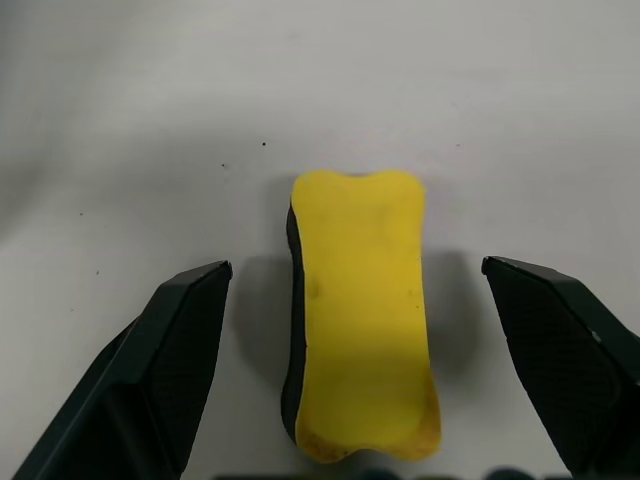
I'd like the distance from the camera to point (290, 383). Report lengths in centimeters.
10.1
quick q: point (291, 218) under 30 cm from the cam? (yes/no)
Yes.
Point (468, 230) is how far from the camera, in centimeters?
12.5
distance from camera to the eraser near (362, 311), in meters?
0.096
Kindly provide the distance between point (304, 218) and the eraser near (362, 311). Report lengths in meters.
0.029
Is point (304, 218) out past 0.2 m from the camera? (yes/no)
No.
